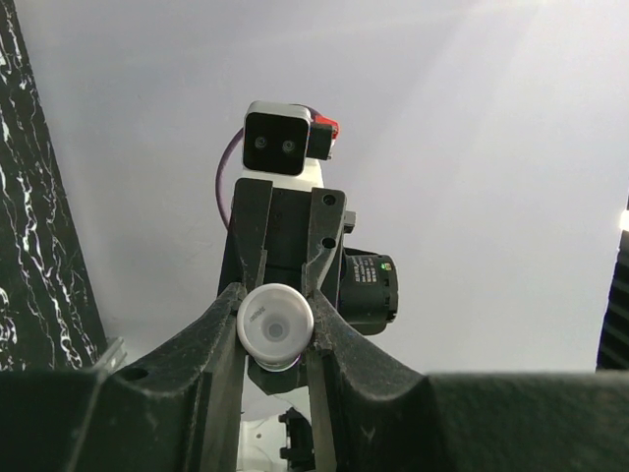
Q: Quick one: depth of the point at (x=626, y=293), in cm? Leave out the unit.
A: 266.4
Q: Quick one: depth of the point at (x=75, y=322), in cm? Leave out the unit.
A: 67.7
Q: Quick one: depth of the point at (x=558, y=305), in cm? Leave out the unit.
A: 81.9
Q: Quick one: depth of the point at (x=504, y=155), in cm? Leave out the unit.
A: 73.0
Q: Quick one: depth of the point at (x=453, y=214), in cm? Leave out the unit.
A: 75.8
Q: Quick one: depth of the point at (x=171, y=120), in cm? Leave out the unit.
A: 72.3
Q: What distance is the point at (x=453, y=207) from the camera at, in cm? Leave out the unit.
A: 75.4
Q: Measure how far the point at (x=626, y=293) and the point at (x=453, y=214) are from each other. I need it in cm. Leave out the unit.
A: 253.0
